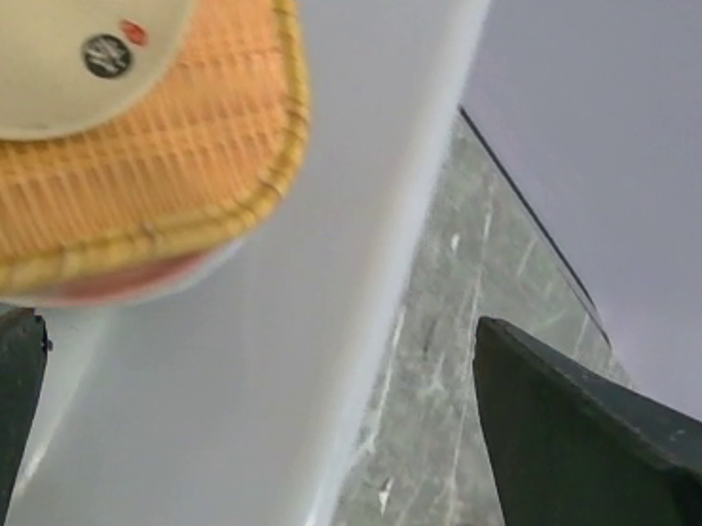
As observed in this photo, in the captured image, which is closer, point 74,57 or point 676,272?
point 74,57

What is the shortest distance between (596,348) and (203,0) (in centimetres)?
65.6

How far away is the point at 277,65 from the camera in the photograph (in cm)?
29.0

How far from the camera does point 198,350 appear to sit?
11.73 inches

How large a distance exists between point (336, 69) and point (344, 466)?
7.45 inches

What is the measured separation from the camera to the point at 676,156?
1.912ft

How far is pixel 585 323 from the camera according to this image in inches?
31.23

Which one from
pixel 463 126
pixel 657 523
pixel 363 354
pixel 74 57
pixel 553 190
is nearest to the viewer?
pixel 657 523

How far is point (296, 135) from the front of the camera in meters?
0.290

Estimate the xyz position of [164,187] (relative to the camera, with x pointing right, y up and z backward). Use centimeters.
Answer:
(-6.5, 2.6, -25.2)

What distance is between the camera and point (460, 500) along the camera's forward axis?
22.46 inches

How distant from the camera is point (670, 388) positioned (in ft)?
3.035

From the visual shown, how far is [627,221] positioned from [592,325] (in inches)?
6.72

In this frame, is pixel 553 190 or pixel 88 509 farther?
pixel 553 190

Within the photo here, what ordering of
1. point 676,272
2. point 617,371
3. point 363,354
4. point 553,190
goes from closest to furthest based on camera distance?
1. point 363,354
2. point 553,190
3. point 676,272
4. point 617,371

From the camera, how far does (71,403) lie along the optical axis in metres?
0.303

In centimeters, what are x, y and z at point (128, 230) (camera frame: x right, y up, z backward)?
(-7.3, 1.0, -23.7)

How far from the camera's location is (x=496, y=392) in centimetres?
13.6

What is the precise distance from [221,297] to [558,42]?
1.089 ft

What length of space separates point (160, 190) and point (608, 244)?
1.825 feet

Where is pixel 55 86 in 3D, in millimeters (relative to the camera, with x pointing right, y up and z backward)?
(-93, 56, -225)

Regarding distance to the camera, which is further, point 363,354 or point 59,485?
point 59,485
